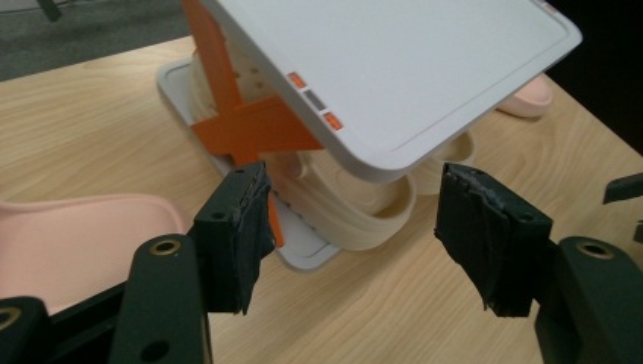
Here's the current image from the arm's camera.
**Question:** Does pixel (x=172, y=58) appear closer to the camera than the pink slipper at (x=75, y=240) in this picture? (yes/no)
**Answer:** no

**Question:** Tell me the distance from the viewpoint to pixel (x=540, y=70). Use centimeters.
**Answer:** 20.8

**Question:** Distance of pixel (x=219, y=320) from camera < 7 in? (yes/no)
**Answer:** no

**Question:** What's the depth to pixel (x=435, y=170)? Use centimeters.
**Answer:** 30.3

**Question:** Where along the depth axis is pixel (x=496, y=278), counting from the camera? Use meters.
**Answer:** 0.077

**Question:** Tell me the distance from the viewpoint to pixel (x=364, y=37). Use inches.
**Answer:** 7.1

